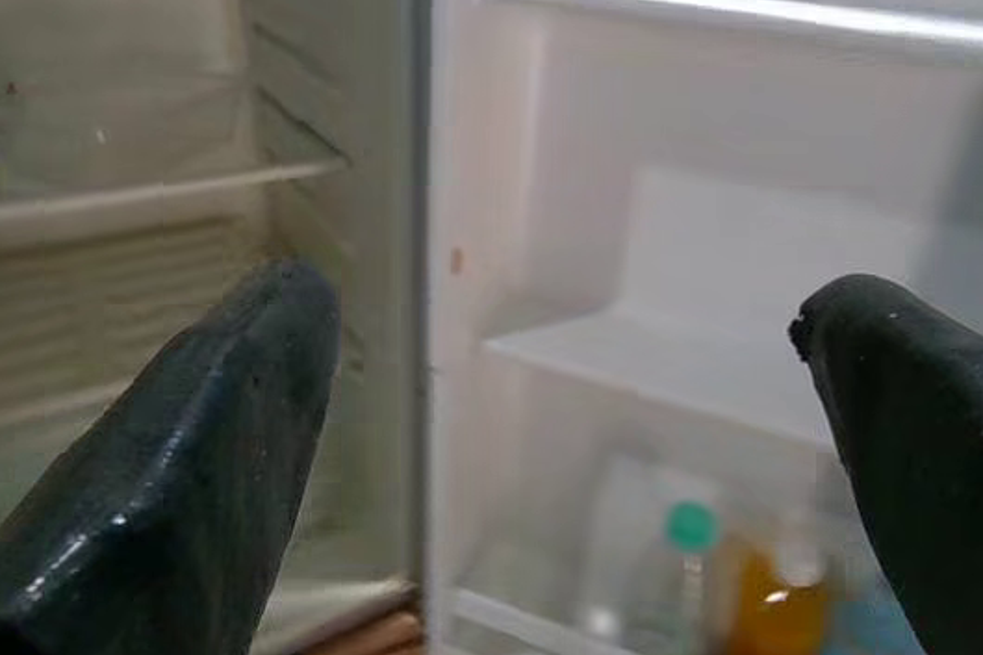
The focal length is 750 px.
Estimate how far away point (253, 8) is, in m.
0.643
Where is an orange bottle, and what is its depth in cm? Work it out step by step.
Position in the image: (781, 616)
Opposite edges: (736, 608), (825, 626)
Size in the image = sqrt((825 - 736)^2 + (626 - 608)^2) = 91 px
Physical size ≈ 5.4 cm
Distance = focal length * physical size / size in the image = 750 * 5.4 / 91 = 44.5 cm
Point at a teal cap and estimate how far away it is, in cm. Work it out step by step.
Position in the image: (694, 529)
Opposite edges: (665, 522), (718, 533)
Size in the image = sqrt((718 - 665)^2 + (533 - 522)^2) = 54 px
Physical size ≈ 3.3 cm
Distance = focal length * physical size / size in the image = 750 * 3.3 / 54 = 45.8 cm
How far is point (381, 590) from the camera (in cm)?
67.4
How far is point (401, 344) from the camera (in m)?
0.536
